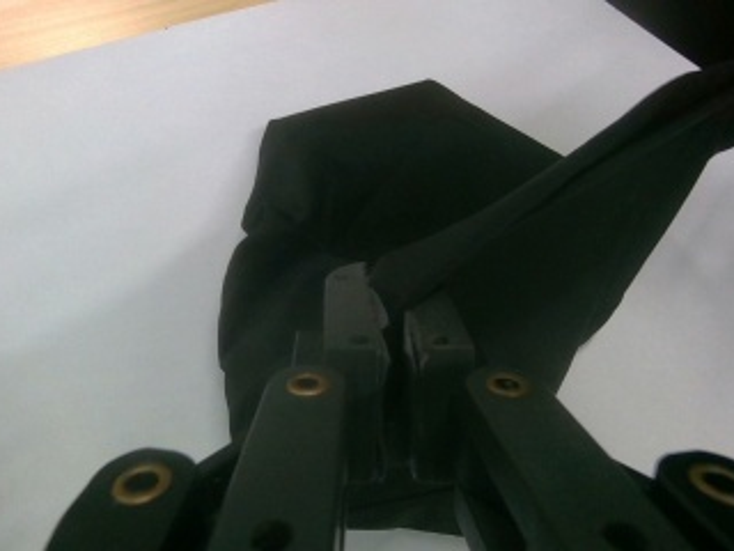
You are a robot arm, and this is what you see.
Estimate depth: pixel 79,405.
About 0.185 meters
Could you check which is nearer to the camera, pixel 299,409 or pixel 177,338?
Pixel 299,409
Give the depth of pixel 547,79 relative to the camera.
About 0.395 meters
Pixel 63,313 closer than pixel 42,520?
No
